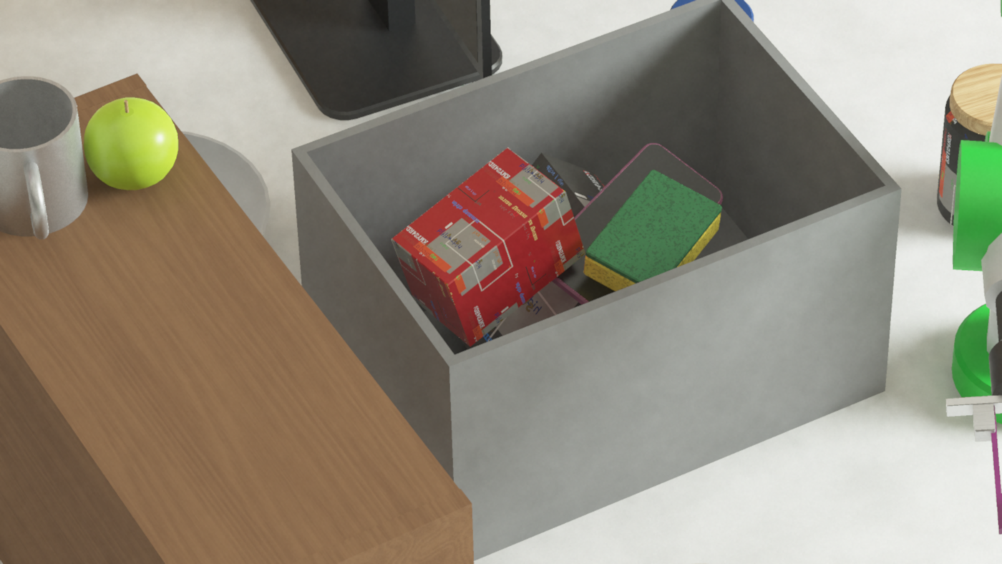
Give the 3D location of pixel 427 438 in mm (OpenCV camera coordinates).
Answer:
(-54, 116, 2791)

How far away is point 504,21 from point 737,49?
367mm

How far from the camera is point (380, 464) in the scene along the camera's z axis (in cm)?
246.7

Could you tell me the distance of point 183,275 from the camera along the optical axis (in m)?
2.594

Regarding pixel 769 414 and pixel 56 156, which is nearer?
pixel 56 156

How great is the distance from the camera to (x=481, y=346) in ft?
8.848

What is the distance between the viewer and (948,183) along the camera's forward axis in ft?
10.036

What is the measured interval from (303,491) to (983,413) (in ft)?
1.560

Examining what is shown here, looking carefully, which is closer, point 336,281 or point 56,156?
point 56,156

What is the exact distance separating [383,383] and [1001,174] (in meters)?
0.515

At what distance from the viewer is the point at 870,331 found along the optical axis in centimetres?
290.1

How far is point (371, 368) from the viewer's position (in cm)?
285.9

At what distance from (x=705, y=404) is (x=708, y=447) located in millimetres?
50

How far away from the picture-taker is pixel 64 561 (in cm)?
266.3

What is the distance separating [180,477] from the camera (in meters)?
2.461

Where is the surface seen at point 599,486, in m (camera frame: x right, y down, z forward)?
(0.075, 0.155, 2.860)

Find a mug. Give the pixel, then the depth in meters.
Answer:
[39,157], 2.575 meters

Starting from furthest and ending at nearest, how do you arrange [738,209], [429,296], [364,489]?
[738,209], [429,296], [364,489]
